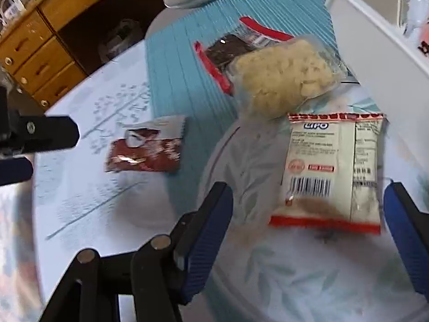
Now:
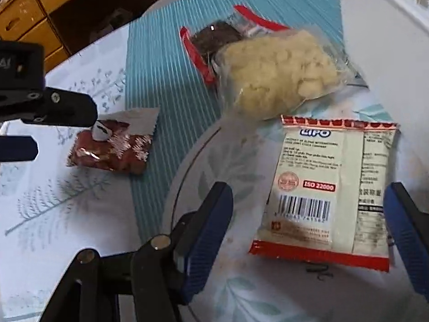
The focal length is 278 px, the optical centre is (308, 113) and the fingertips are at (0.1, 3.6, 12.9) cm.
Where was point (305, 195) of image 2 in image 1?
[311, 176]
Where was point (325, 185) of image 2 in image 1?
[326, 167]
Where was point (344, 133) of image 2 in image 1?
[340, 124]
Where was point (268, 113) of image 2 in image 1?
[277, 112]
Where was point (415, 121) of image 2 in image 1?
[399, 115]
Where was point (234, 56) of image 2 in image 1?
[244, 67]
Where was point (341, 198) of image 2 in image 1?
[338, 176]
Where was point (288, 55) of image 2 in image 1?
[290, 63]
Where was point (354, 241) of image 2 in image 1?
[351, 211]
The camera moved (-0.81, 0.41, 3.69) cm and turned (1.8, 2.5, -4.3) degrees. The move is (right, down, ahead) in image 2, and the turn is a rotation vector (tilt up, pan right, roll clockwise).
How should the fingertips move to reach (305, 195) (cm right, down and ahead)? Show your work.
Same point in image 1: (311, 176)
Lens distortion: too large to triangulate
Estimated depth ≈ 13.8 cm
Right of the camera = (x - centre x) * depth / focal length = (305 - 308) * 13.8 / 278 = -0.1 cm
Down from the camera = (y - centre y) * depth / focal length = (195 - 113) * 13.8 / 278 = 4.1 cm
Offset = (right, down, depth) - fingertips = (-0.1, 4.1, 13.8) - (0.1, 3.6, 12.9) = (-0.2, 0.5, 0.9) cm
Between the fingers? maybe
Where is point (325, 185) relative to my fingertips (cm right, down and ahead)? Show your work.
Same point in image 1: (326, 167)
Lens distortion: small
Corrected for the turn = (326, 167) rotated by (-1.8, -2.5, 4.3) degrees = (309, 177)
Parallax in x = 309 - 325 = -16 px
Pixels from centre = 309 - 308 = 1 px
Depth = (focal length * move right - pixels from centre * move ahead) / parallax = (278 * (-0.81) - 1 * 3.69) / (-16) = (-225.18 - 3.69) / (-16) = -228.87 / (-16) = 14.3 cm
Right of the camera = (x - centre x) * depth / focal length = (325 - 308) * 14.3 / 278 = 0.9 cm
Down from the camera = (y - centre y) * depth / focal length = (185 - 113) * 14.3 / 278 = 3.7 cm
Offset = (right, down, depth) - fingertips = (0.9, 3.7, 14.3) - (0.1, 3.6, 12.9) = (0.8, 0.1, 1.4) cm
Between the fingers? maybe
